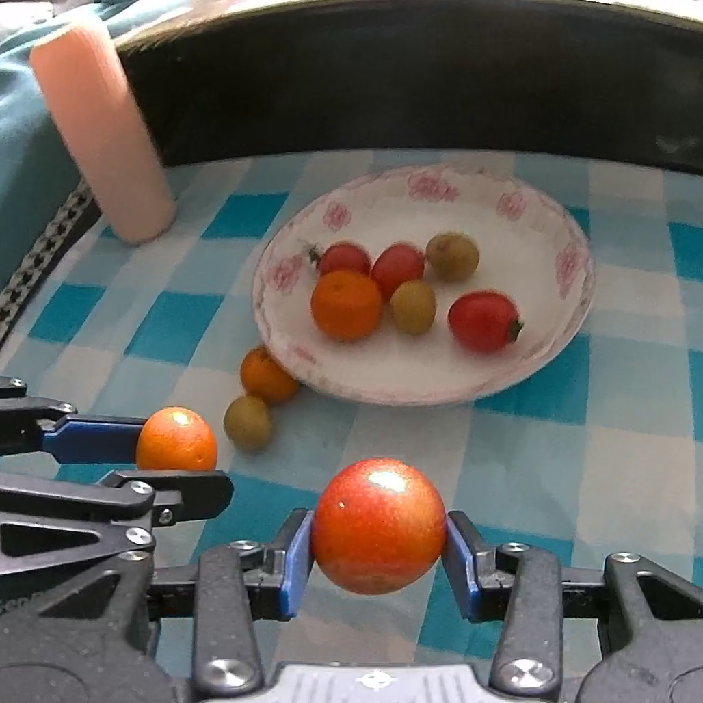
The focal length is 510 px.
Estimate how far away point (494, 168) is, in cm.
33.8
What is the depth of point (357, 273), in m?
0.272
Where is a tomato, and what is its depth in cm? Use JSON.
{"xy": [379, 526], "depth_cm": 12.4}
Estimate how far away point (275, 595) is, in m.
0.094
